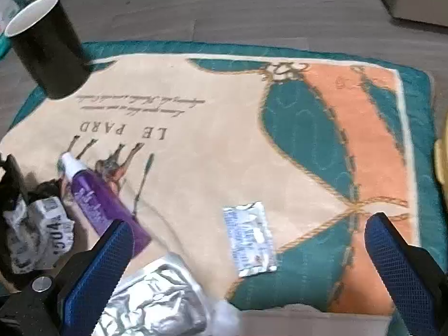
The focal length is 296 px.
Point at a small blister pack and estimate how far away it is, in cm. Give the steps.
Pixel: (250, 239)
Edges: (228, 244), (272, 235)
Size in pixels = √((272 − 228)² + (244 − 235)²) = 45 px
Physical size ≈ 3.3 cm
Depth = focal length × physical size ÷ size in pixels = 296 × 3.3 ÷ 45 = 21.7 cm
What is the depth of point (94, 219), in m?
0.204
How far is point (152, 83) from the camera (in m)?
0.321
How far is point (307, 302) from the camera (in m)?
0.185
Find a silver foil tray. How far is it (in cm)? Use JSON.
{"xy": [153, 315], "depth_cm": 17.5}
